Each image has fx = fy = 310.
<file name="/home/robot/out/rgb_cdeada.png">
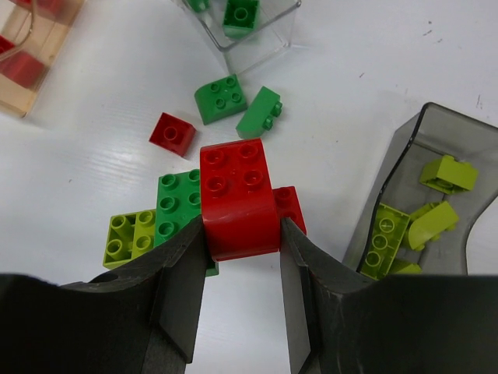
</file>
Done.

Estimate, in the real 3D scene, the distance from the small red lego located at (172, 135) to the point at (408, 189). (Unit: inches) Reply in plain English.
9.1 in or so.
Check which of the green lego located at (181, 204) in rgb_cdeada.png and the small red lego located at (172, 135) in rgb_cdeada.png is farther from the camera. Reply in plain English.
The small red lego, it's more distant.
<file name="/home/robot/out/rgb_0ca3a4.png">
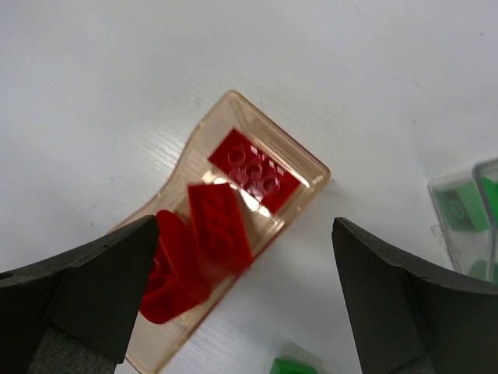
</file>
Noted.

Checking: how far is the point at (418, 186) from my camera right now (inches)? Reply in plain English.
The depth is 9.0 in.
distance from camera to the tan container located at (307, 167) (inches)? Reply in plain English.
Approximately 7.4 in.
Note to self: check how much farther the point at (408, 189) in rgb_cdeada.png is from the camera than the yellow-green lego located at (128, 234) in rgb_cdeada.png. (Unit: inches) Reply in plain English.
It's 4.6 in farther away.
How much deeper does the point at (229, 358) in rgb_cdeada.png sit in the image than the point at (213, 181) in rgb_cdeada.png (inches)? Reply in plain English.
I'd say 5.9 in.
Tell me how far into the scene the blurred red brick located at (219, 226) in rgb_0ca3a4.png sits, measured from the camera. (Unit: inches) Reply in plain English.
It's about 7.8 in away.
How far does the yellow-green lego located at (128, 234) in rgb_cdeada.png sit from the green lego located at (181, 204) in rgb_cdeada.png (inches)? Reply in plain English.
About 1.4 in.
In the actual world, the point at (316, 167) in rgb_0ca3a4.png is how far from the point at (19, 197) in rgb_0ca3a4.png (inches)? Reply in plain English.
Around 10.0 in, point to point.
